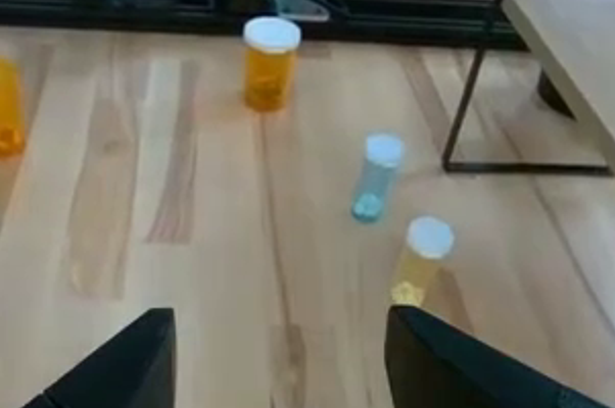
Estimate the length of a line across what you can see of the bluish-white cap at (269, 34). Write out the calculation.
True size ~ 4.7 cm
Edge pixels: (244, 34), (301, 34)
Size in pixels = 301 - 244 = 57 px
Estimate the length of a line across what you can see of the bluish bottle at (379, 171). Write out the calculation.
True size ~ 6.4 cm
Edge pixels: (369, 221), (388, 135)
Size in pixels = sqrt((388 - 369)**2 + (221 - 135)**2) = 88 px
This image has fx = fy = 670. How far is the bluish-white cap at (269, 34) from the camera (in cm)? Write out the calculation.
Distance from the camera = focal length * true size / size in pixels = 670 * 4.7 / 57 = 55.2 cm
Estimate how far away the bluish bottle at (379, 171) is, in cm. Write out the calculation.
Distance from the camera = focal length * true size / size in pixels = 670 * 6.4 / 88 = 48.7 cm
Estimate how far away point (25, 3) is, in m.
0.634
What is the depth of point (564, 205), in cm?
50.8
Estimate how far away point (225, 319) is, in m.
0.409
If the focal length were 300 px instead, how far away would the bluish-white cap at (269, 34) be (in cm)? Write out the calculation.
Distance from the camera = focal length * true size / size in pixels = 300 * 4.7 / 57 = 24.7 cm
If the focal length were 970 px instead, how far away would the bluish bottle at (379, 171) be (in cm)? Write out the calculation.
Distance from the camera = focal length * true size / size in pixels = 970 * 6.4 / 88 = 70.5 cm
